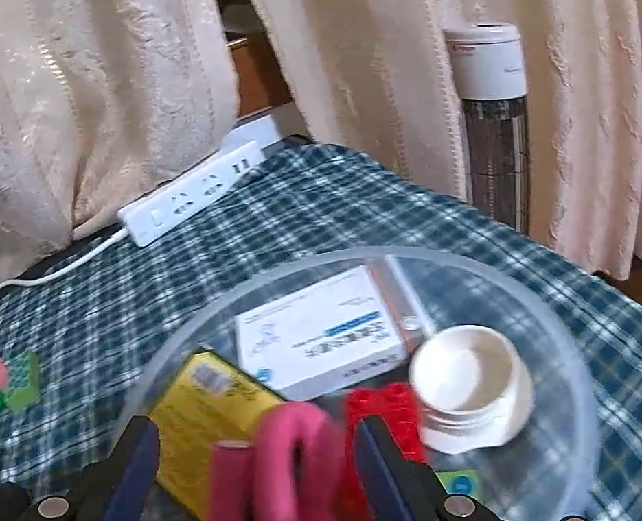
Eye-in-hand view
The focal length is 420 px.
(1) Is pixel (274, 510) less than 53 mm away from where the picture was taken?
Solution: no
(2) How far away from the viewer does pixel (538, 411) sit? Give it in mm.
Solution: 173 mm
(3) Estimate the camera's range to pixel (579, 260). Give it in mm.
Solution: 1003 mm
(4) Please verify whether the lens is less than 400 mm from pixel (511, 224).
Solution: no
